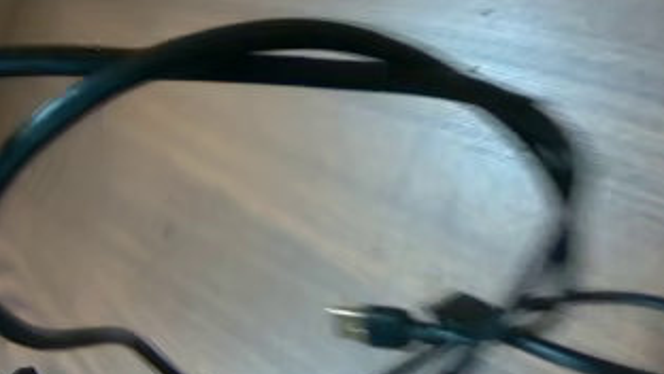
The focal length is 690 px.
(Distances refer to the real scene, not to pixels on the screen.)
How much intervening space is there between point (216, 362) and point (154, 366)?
0.077 m

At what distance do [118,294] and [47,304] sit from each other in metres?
0.126

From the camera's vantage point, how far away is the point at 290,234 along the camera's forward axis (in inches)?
18.77

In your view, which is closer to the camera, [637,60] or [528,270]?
[637,60]

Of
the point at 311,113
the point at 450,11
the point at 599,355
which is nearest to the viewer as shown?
the point at 599,355

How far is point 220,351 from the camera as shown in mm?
511

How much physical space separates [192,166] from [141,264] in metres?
0.100

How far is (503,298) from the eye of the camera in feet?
1.195

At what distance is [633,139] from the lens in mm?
327

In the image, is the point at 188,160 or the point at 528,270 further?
the point at 188,160

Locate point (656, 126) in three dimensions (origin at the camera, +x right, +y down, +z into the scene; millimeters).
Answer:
(155, -29, 320)

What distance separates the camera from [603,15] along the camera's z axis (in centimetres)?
34.4

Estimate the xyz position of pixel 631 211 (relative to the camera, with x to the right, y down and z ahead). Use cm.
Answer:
(14.4, 1.2, 32.4)

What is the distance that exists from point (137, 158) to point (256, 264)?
18.6 cm

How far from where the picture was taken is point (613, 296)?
32.5 cm

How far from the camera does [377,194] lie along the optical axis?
1.410 feet

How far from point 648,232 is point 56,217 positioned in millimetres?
571

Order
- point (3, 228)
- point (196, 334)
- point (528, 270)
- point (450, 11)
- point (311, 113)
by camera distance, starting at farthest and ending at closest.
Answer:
point (3, 228) → point (196, 334) → point (311, 113) → point (450, 11) → point (528, 270)

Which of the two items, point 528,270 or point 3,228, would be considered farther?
point 3,228

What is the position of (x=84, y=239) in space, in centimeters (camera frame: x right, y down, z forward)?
(-23.2, 4.9, 66.1)

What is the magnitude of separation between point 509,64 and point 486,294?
0.127m

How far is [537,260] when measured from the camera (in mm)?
354

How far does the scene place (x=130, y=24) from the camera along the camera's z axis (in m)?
0.652
